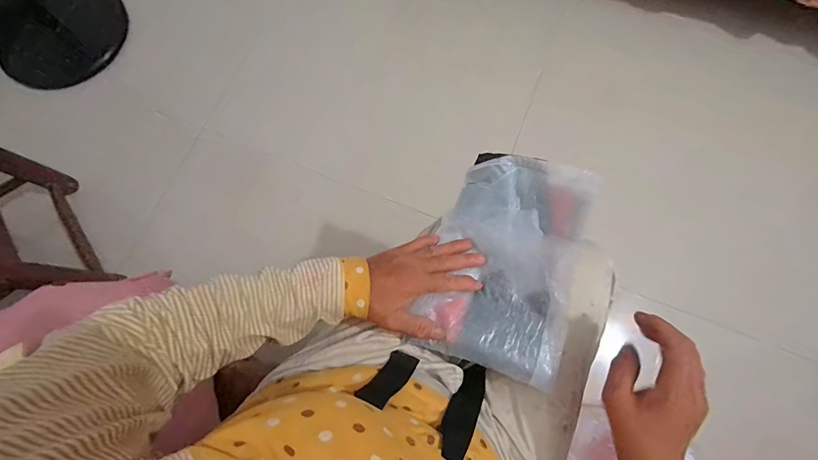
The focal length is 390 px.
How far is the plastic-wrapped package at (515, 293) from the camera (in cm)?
43.8
